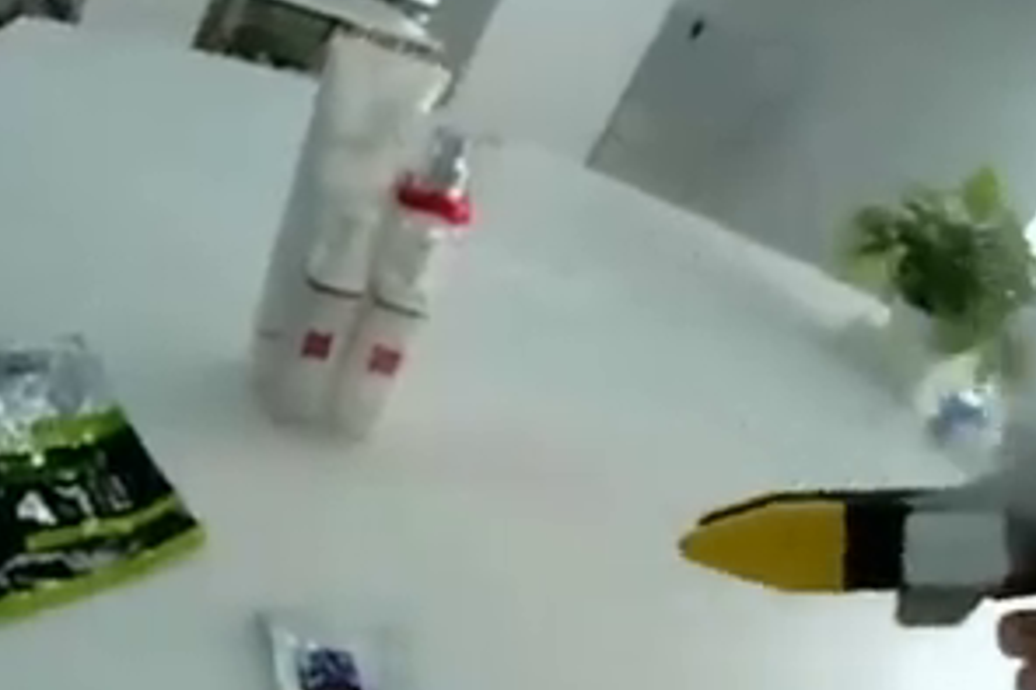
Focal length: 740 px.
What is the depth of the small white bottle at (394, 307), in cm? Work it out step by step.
True size ≈ 16.2 cm
Edges: (348, 436), (458, 133)
Apparent size = √((458 − 348)² + (436 − 133)²) = 322 px
Distance = focal length × true size ÷ apparent size = 740 × 16.2 ÷ 322 = 37.2 cm
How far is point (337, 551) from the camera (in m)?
0.311
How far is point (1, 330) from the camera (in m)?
0.310
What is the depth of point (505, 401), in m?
0.485
